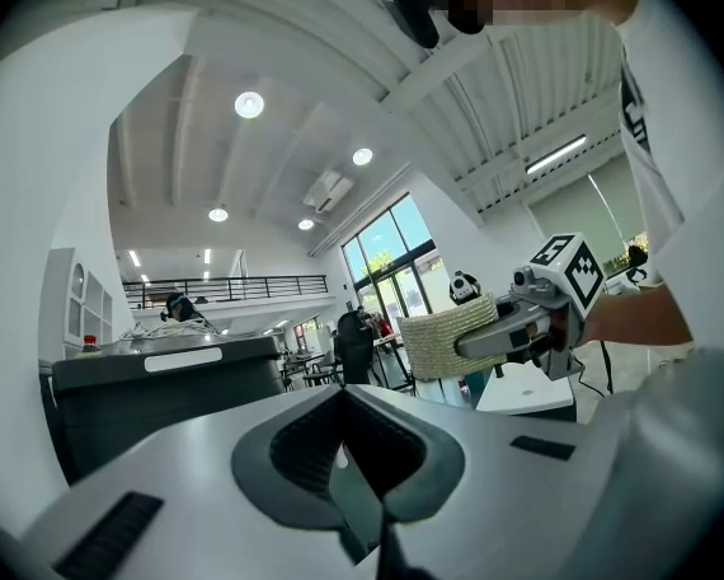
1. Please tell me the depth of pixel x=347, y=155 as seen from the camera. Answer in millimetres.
4428 mm
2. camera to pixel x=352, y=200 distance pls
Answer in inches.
230.4 in
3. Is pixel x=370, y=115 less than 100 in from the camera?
yes
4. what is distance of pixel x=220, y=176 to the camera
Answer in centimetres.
381.7 cm
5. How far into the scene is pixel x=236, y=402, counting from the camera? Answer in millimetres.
292 mm
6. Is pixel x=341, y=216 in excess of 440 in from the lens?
no
